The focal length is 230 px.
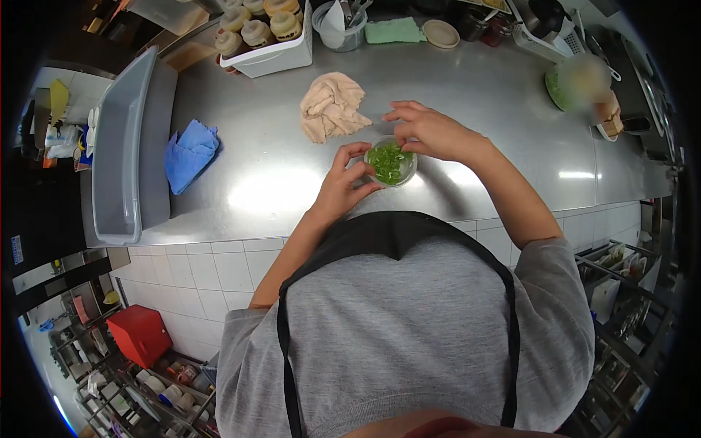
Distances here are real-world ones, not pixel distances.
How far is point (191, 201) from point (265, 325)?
428 millimetres

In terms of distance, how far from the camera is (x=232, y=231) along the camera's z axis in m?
0.449

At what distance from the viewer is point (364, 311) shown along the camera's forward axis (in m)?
0.170

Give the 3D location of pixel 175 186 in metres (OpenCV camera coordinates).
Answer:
(-0.419, -0.086, 0.415)

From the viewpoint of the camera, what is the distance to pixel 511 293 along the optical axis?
5.96 inches

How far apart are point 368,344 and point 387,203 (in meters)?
0.302

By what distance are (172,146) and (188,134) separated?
0.064 meters

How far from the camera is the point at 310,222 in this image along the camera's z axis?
1.117 ft

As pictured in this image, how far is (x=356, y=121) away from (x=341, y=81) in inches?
3.62

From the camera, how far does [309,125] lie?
0.391 meters

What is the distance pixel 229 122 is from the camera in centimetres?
41.4

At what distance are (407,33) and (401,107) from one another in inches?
9.70

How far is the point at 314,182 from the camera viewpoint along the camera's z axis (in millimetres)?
421

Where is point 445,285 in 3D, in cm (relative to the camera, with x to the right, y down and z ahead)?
(8.0, 5.3, 17.0)

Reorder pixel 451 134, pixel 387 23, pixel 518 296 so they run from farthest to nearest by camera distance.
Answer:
pixel 387 23
pixel 451 134
pixel 518 296

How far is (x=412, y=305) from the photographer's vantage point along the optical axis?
16.7 centimetres

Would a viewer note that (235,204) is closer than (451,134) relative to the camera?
No

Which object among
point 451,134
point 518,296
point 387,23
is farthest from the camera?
point 387,23

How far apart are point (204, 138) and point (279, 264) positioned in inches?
13.32

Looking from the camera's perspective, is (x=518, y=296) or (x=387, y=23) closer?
(x=518, y=296)

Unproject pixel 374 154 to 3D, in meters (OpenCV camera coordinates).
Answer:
(0.040, -0.108, 0.349)

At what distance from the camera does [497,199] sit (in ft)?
0.848
